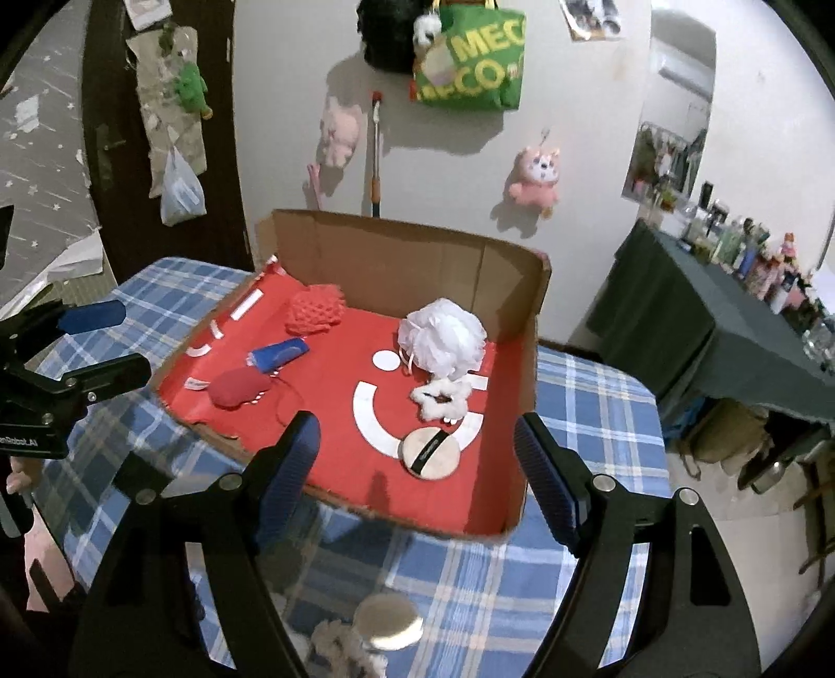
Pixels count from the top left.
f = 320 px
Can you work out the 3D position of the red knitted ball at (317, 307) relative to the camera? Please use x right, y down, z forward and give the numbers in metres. (-0.121, -0.031, 0.387)
